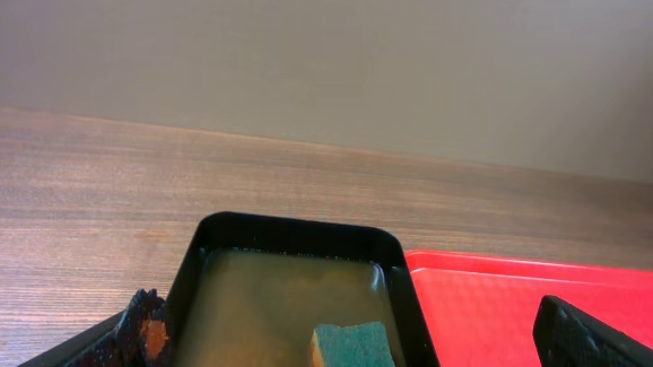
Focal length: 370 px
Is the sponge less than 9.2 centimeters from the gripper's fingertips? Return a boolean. false
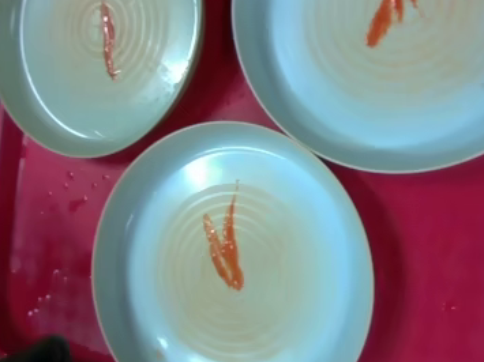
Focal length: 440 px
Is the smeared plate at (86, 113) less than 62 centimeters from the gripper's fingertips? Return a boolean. true
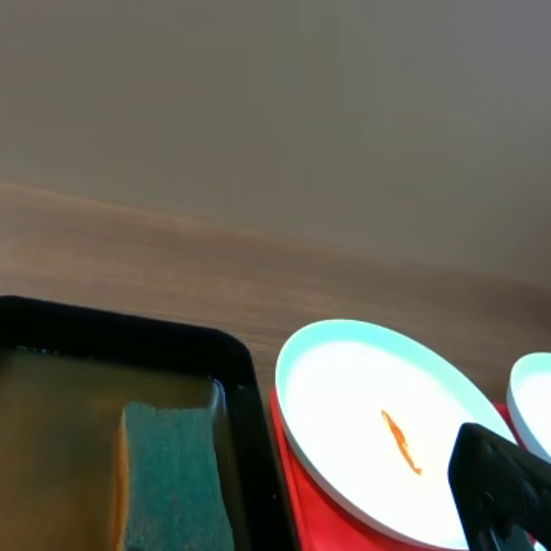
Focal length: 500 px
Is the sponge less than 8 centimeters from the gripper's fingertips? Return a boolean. false
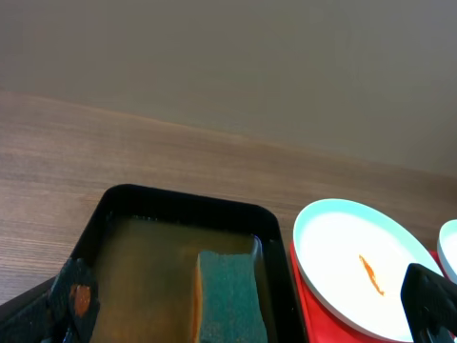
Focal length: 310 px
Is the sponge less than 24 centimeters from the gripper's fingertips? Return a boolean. true
